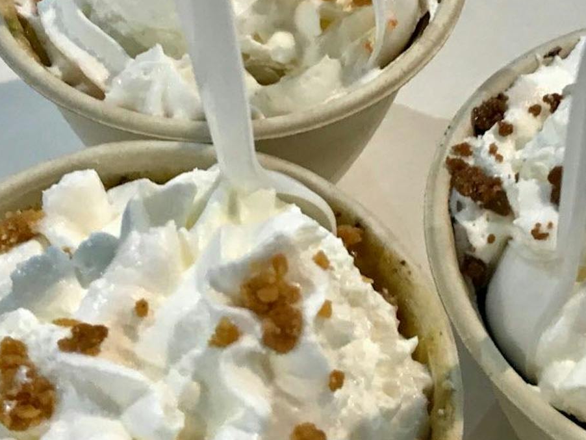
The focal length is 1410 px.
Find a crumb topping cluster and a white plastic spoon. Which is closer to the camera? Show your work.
Crumb topping cluster: pixel (19, 387), depth ~ 28.1 cm
White plastic spoon: pixel (535, 273), depth ~ 31.7 cm
Compare the depths: 28.1 < 31.7
Closer: crumb topping cluster
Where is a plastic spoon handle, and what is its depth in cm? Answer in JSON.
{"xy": [576, 171], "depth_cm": 28.4}
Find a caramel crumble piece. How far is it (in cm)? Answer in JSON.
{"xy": [274, 303], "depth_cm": 28.7}
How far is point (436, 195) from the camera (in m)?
0.338
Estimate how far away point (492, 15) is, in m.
0.443
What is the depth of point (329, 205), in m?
0.322
